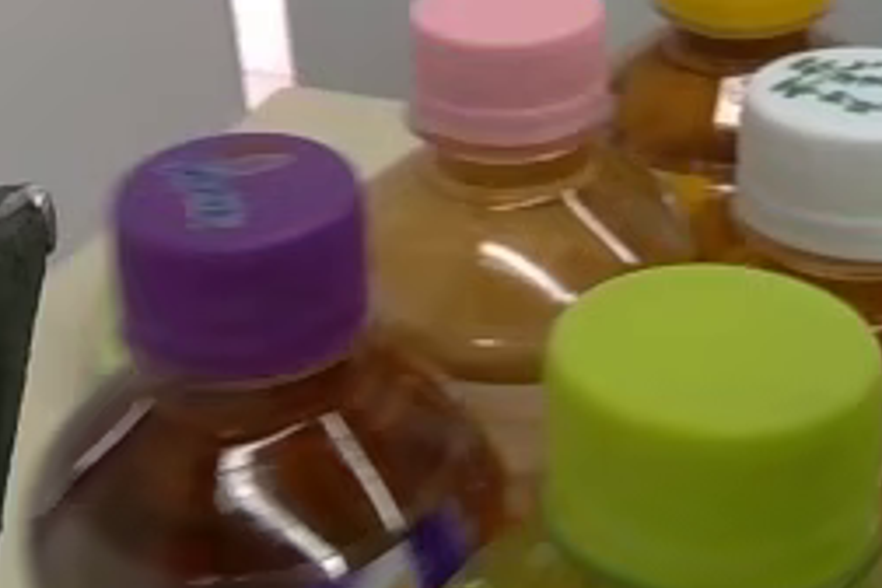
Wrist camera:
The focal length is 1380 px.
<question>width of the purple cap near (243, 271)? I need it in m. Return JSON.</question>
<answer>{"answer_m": 0.030}</answer>
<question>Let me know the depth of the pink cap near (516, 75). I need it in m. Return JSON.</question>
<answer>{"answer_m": 0.207}</answer>
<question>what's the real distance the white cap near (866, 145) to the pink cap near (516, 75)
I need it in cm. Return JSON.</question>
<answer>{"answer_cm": 5.5}</answer>
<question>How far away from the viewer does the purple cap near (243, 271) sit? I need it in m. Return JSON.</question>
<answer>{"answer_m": 0.163}</answer>
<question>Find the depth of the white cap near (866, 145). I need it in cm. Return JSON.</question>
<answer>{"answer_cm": 17.2}</answer>
